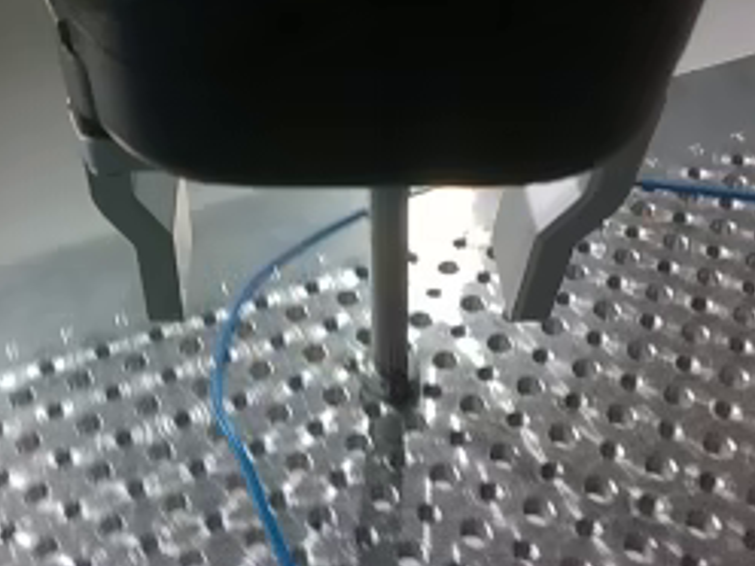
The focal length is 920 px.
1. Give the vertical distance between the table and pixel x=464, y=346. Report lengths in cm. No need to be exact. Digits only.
0
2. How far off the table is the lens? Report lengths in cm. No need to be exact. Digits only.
25
